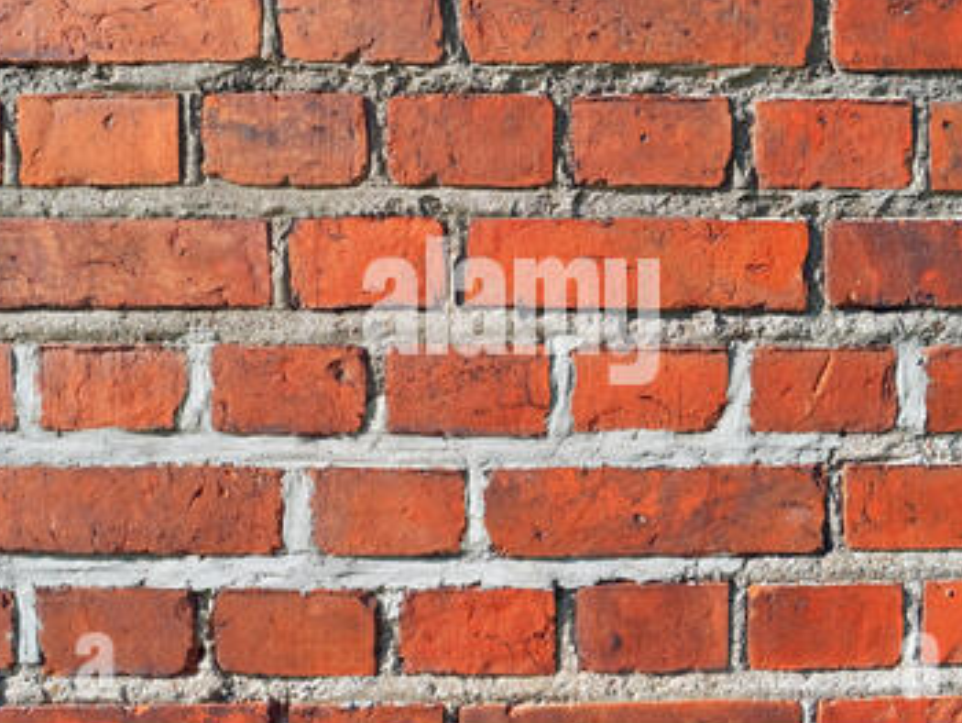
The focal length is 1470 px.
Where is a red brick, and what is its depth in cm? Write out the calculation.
Position in the image: (636, 17)
Endpoints: (463, 15), (812, 23)
Span in pixels = sqrt((812 - 463)^2 + (23 - 15)^2) = 349 px
Actual span: about 23.5 cm
Depth = focal length * actual span / span in pixels = 1470 * 23.5 / 349 = 99.0 cm
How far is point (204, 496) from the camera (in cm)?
99.4
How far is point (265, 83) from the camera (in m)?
0.989
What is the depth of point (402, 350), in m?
0.994
